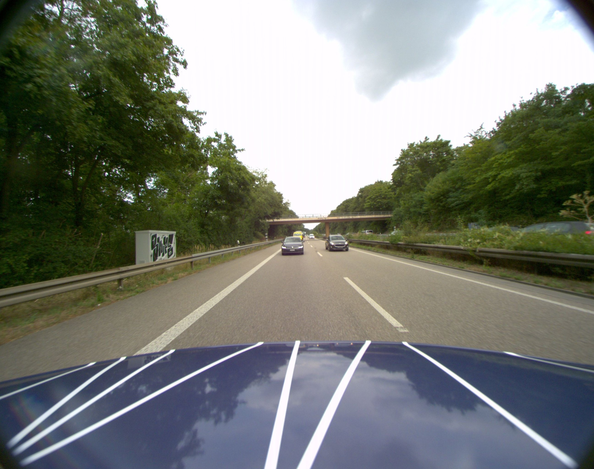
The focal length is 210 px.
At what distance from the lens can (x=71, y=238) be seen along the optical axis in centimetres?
771

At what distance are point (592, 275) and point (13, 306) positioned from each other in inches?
491

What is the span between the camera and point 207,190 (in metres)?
17.2

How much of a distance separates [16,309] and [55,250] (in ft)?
14.2

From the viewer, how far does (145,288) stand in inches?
270

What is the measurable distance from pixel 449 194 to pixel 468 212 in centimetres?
374

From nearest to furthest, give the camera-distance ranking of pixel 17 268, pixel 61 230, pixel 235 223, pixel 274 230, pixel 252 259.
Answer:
1. pixel 17 268
2. pixel 61 230
3. pixel 252 259
4. pixel 235 223
5. pixel 274 230

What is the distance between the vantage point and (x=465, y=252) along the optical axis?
27.7ft

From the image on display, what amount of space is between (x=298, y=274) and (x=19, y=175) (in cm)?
939

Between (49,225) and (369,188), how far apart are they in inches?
2920

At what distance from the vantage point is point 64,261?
274 inches

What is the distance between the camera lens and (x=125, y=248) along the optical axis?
11.0m

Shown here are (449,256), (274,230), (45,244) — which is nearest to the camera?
(45,244)

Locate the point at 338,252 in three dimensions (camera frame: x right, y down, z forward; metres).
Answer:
(3.49, 1.33, 17.91)

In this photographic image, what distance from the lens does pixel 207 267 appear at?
11524 millimetres

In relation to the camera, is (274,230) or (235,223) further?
(274,230)

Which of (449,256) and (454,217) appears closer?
(449,256)

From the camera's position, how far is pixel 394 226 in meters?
49.0

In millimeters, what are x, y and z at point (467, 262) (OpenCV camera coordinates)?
(7479, 1124, 9221)

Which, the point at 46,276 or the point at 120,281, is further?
the point at 46,276

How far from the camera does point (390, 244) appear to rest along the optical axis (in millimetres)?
14982

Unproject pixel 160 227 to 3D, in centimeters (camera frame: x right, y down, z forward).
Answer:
(-874, -57, 1323)

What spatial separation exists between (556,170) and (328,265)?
26.3 metres
